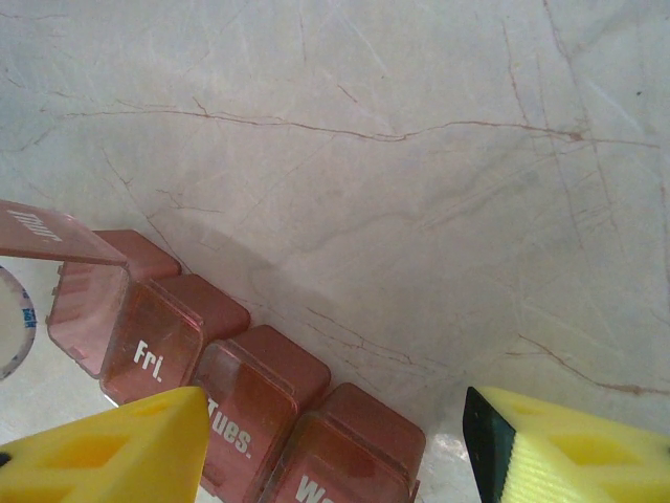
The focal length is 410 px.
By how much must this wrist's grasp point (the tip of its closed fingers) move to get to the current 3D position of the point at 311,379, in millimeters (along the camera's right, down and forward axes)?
(-6, -4, 8)

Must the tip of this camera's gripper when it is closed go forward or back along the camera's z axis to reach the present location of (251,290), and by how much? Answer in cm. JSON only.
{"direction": "forward", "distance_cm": 2.8}

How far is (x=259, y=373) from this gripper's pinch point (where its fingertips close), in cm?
1.9

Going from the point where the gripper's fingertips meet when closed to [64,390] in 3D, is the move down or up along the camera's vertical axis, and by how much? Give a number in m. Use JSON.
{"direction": "down", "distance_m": 0.019}

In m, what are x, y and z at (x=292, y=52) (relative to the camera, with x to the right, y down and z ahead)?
(-0.010, -0.053, 0.108)

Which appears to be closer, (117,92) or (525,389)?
(525,389)

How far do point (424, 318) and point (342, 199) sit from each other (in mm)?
36

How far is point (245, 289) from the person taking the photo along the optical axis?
0.122m

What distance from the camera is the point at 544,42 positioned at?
8.5 centimetres

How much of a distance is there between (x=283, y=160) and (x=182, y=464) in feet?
0.248

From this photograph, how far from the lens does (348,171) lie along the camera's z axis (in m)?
0.105

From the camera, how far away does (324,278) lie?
0.363 ft

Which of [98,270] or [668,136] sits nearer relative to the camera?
[668,136]

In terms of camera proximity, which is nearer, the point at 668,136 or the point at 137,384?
the point at 668,136

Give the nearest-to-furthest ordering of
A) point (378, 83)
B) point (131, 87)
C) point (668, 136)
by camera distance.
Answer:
point (668, 136) < point (378, 83) < point (131, 87)

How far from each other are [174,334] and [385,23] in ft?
0.303

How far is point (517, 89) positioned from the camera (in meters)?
0.088

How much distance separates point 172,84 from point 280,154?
0.044 metres

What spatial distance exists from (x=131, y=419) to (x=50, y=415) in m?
0.126

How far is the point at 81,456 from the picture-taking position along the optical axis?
7.0 centimetres

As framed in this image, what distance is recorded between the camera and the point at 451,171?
0.311 ft

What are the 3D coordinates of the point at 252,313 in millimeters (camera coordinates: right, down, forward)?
(-23, 18, 121)

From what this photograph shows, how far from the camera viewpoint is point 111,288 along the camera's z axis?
0.113m

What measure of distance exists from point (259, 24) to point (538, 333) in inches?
4.15

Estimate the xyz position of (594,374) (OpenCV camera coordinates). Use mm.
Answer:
(57, 26, 87)

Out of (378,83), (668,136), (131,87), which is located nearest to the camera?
(668,136)

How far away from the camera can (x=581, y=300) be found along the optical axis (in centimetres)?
8.7
